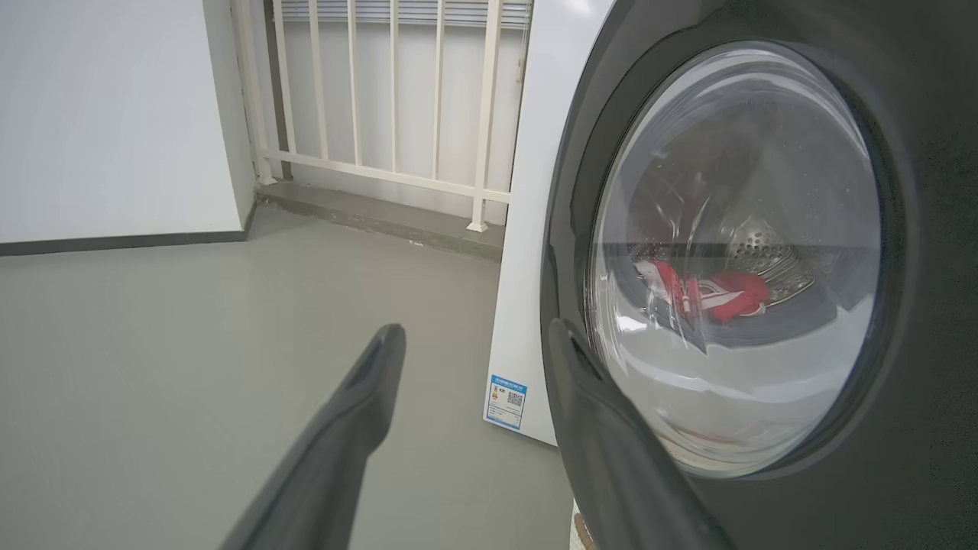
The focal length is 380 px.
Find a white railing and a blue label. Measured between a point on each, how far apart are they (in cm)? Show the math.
White railing: at (394, 114), depth ≈ 113.2 cm
Blue label: at (505, 401), depth ≈ 59.3 cm
Gap in the image plane ≈ 73.7 cm
Depth gap = 113.2 - 59.3 = 53.9 cm
Distance = sqrt(gap in the image plane^2 + depth gap^2) = sqrt(73.7^2 + 53.9^2) = 91.3 cm
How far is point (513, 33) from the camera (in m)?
0.952
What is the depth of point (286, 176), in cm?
144.5
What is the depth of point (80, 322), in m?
0.699
